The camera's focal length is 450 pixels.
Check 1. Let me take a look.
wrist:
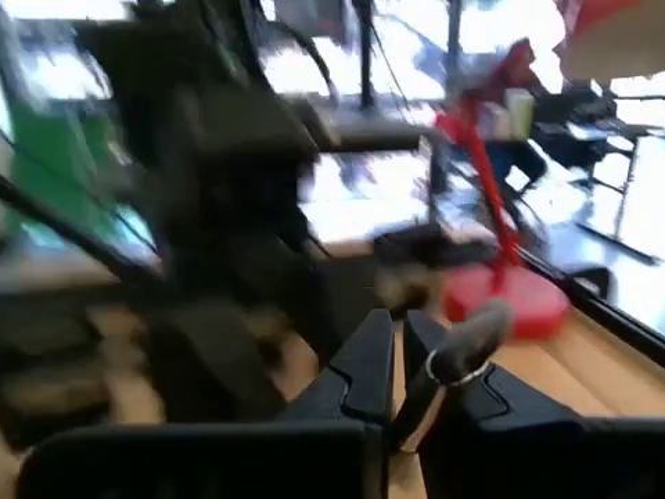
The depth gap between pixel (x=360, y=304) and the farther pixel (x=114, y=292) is 41.5 cm.
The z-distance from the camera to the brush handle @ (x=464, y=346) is 7.0 cm.
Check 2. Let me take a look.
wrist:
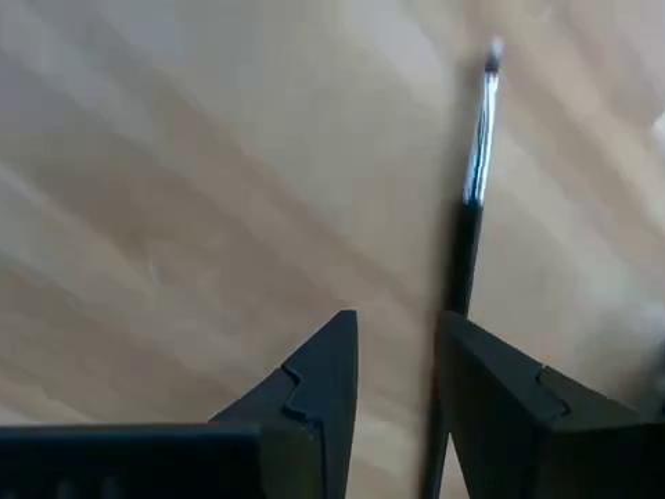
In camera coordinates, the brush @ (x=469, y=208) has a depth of 12.6 cm.
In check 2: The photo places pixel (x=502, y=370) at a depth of 7.2 cm.
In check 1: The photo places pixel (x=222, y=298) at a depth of 18.0 cm.
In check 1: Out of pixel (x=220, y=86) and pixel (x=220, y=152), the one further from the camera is pixel (x=220, y=86).
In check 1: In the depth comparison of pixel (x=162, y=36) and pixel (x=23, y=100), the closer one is pixel (x=162, y=36).
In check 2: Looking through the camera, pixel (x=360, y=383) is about 13.4 cm away.
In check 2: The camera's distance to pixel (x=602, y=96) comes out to 12.7 cm.
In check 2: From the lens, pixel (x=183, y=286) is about 11.4 cm away.
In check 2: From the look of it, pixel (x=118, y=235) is 10.7 cm from the camera.
